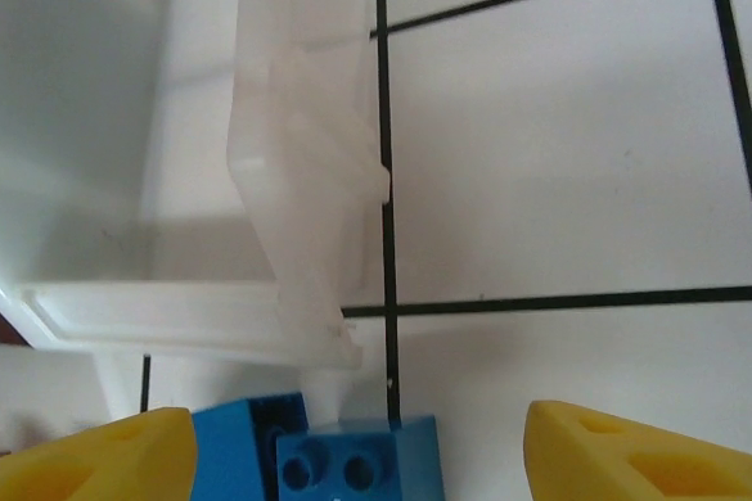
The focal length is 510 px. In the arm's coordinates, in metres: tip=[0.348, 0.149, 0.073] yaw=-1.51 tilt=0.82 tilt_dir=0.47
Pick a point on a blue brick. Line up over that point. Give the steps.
Blue brick: at (359, 477)
Spot straight below the gripper: (422, 416)
Gap right in the image ~ -0.011 m
Gap up in the image ~ -0.012 m
Image right, in the arm's axes = (cos(yaw), sin(yaw)) = (cos(-1.51), sin(-1.51)) = (0.061, -0.998)
Image up, in the arm's axes = (-sin(yaw), cos(yaw)) = (0.998, 0.061)
Move = gap right * image right + gap up * image up = -0.011 * (0.061, -0.998) + (-0.012) * (0.998, 0.061) = (-0.013, 0.010) m
Goal = tip + move = (0.348, 0.149) + (-0.013, 0.010) = (0.335, 0.159) m
Length of the move = sqrt((-0.013)**2 + 0.010**2) = 0.016 m
Lined up before the move (within 0.02 m)? 0.016 < 0.02, so yes
